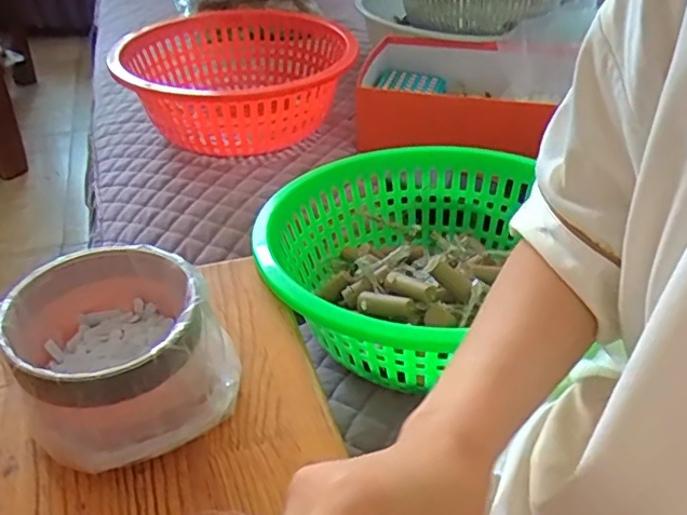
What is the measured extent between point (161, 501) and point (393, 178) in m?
0.431

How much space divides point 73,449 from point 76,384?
0.049 m

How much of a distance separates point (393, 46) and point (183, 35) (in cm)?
30.4

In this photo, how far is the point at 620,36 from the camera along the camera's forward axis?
0.275 meters

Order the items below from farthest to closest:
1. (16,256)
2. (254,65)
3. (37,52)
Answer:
1. (37,52)
2. (16,256)
3. (254,65)

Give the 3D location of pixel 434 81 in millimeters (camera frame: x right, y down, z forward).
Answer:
(129, -250, 891)

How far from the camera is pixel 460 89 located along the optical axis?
89.2 centimetres

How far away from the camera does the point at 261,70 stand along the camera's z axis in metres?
0.973

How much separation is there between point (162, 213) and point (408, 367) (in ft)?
1.284

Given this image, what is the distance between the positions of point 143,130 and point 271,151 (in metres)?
0.209

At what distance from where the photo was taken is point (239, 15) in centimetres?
94.2

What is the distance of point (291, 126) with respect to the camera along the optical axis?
2.653 feet

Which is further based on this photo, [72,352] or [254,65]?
[254,65]

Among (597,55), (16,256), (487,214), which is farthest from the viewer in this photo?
(16,256)

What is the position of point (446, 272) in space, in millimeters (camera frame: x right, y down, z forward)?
(93, 14, 566)

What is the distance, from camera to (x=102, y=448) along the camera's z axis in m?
0.363

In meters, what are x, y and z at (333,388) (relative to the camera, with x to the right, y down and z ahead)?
(-0.009, 0.114, 0.548)

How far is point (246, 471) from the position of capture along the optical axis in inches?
15.23

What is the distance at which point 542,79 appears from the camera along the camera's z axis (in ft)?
2.754

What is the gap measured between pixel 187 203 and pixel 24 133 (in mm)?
1276

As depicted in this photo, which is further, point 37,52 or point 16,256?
point 37,52

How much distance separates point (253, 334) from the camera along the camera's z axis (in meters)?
0.475

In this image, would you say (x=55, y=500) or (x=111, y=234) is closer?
(x=55, y=500)
